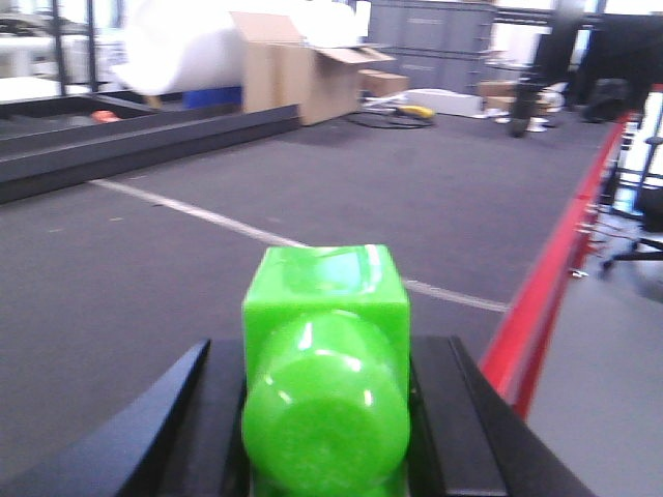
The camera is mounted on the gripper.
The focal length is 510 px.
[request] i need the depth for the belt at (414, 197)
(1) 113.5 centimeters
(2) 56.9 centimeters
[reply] 1
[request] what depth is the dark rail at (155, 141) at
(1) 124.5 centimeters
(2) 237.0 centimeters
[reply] 1
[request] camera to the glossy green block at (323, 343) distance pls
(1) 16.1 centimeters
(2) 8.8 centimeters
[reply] 2
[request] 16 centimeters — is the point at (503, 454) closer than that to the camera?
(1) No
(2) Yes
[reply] 2
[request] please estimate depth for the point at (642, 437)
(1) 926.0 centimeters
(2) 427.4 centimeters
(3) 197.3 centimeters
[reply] 3
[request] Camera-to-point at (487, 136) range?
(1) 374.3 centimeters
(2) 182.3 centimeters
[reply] 2
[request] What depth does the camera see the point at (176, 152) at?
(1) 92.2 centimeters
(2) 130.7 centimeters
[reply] 2
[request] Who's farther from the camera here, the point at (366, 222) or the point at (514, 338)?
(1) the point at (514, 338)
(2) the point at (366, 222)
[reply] 2
